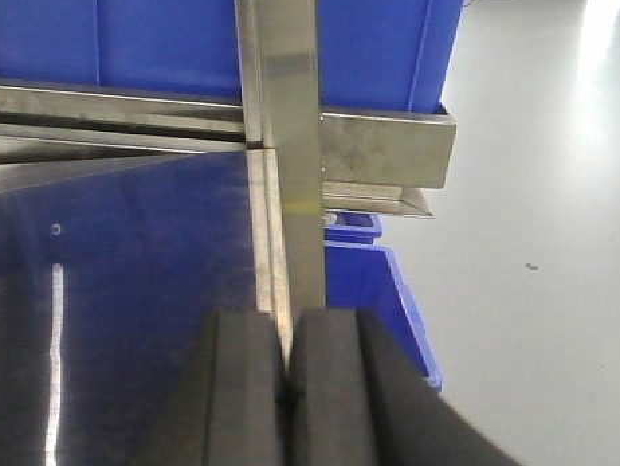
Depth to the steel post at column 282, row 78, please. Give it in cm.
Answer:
Depth: 54.6 cm.
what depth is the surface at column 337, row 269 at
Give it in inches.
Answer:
It's 59.4 in away.
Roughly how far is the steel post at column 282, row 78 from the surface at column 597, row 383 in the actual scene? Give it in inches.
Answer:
The distance is about 55.1 in.
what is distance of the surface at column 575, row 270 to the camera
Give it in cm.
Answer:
Roughly 201.7 cm from the viewpoint.
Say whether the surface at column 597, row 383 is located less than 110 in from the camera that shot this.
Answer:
yep
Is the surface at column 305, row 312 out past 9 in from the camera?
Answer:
nope
